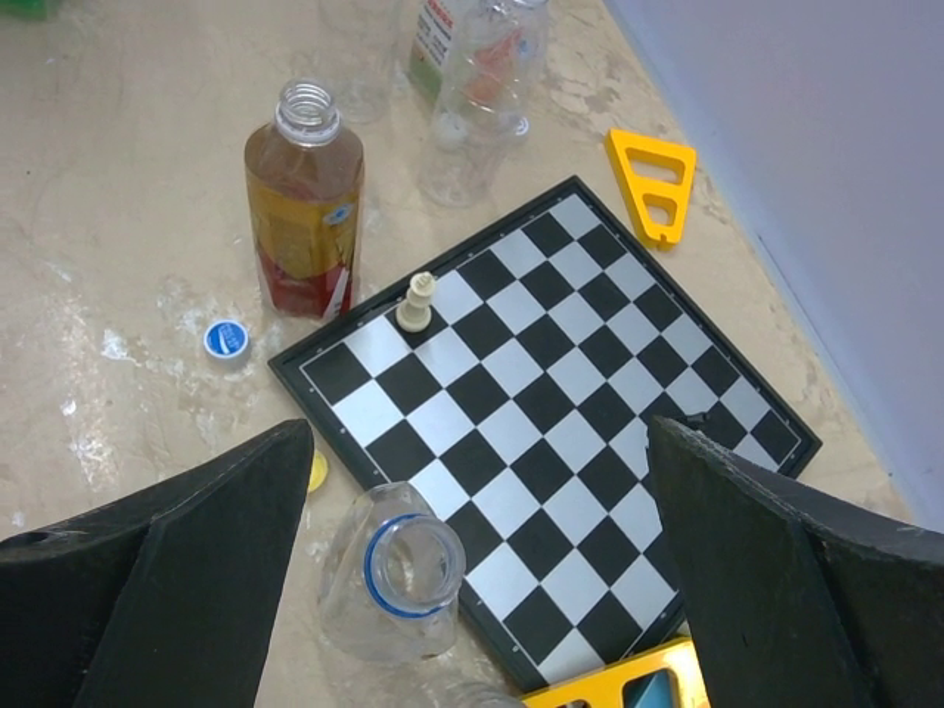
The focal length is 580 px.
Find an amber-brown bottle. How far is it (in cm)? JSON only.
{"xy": [303, 158], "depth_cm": 29.4}
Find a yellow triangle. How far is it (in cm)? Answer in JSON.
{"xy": [627, 148], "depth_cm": 56.5}
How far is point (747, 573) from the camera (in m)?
0.09
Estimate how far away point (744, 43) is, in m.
0.56
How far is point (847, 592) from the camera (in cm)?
6.8
